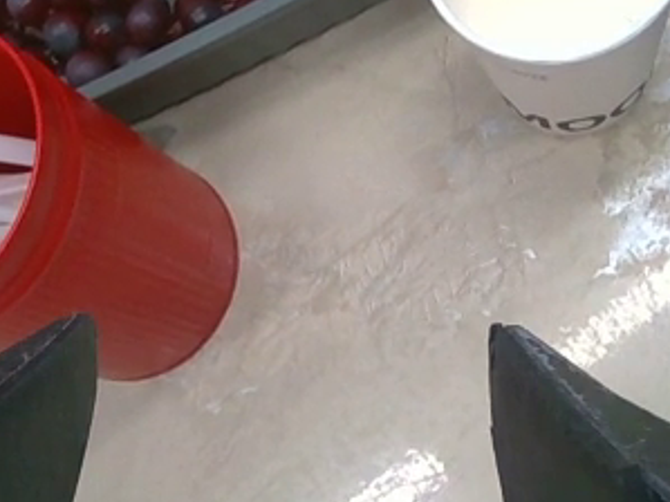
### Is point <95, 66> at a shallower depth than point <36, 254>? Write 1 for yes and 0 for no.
0

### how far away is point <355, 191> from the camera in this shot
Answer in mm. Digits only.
393

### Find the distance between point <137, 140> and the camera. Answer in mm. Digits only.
342

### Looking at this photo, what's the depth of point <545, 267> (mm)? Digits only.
361

